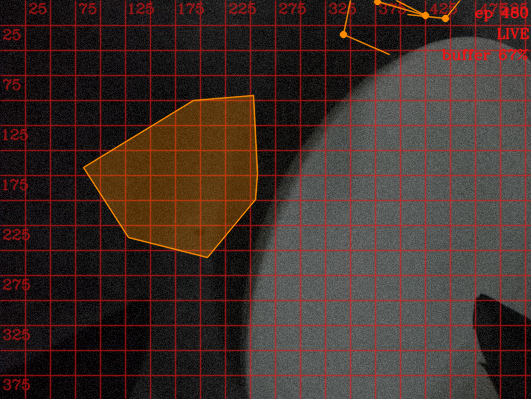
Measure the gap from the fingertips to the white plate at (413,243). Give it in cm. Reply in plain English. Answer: Measured at the fingertips, my distance to the white plate at (413,243) is 9.6 centimetres.
